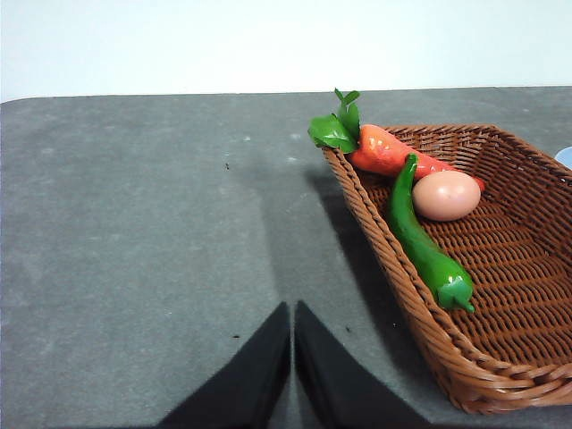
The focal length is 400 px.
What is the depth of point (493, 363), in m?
0.177
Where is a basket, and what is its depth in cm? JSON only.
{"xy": [529, 344], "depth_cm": 25.7}
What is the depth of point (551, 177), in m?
0.354
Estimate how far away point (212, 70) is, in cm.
70.7
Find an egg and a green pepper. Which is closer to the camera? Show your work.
Egg: at (445, 196), depth ≈ 34.3 cm
Green pepper: at (450, 283), depth ≈ 25.0 cm
Depths: 25.0 < 34.3
Closer: green pepper
